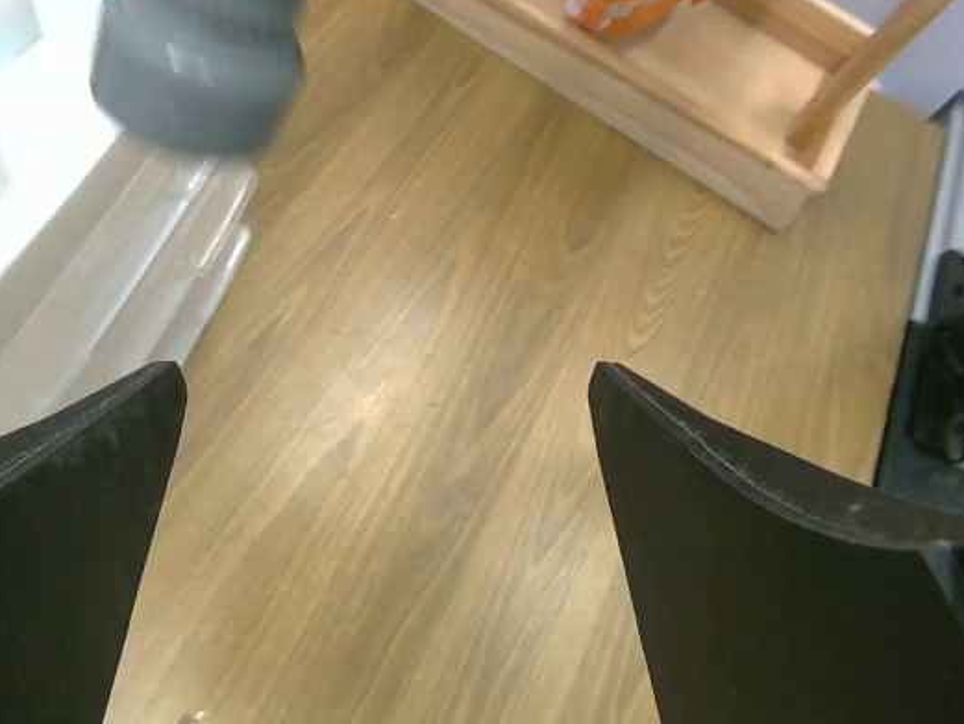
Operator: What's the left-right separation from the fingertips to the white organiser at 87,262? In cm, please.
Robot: Should be 11.2 centimetres to the left.
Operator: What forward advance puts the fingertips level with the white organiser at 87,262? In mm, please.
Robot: Approx. 93 millimetres.
